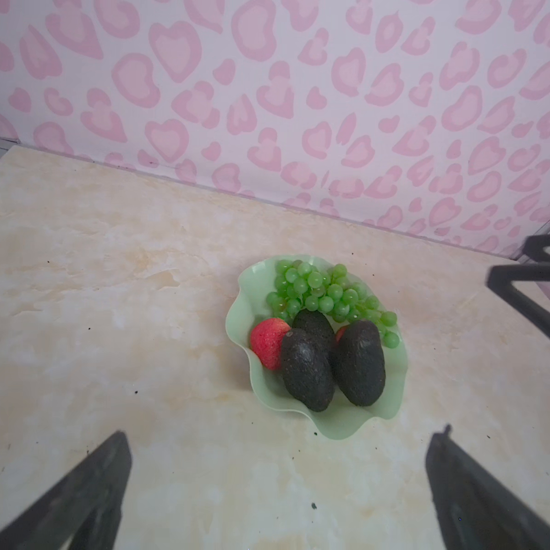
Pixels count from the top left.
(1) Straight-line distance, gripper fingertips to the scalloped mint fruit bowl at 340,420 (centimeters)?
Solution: Approximately 25.0 centimeters
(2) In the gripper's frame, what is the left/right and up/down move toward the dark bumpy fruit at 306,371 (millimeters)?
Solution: 34 millimeters right, 131 millimeters down
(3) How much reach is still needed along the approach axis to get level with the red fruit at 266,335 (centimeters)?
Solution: Approximately 21.8 centimeters
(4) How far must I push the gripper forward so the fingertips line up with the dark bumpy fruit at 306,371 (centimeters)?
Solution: Approximately 17.3 centimeters
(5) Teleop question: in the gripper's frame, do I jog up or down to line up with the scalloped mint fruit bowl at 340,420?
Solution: Down
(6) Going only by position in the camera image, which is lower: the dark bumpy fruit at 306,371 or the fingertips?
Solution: The fingertips
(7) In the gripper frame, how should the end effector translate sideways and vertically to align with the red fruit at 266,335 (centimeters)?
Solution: 0.7 centimeters left, 12.3 centimeters down
